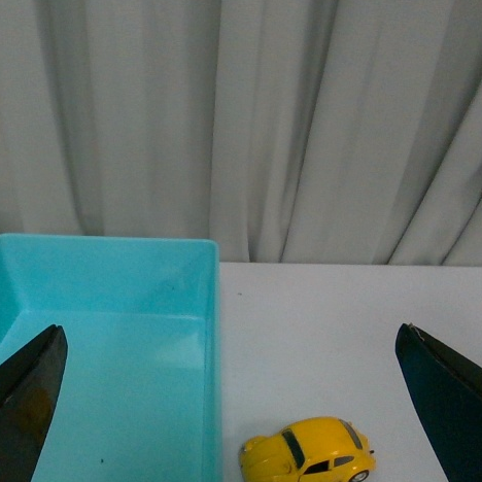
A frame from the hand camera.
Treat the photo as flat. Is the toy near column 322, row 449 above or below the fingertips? Below
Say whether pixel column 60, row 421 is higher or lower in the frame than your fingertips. Lower
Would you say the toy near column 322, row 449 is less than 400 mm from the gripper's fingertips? Yep
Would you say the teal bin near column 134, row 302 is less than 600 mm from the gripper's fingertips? Yep
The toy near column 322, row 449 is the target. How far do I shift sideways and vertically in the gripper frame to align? Right 89 mm, down 209 mm
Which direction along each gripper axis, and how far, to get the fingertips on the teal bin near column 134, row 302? Left 70 mm, down 229 mm, forward 300 mm
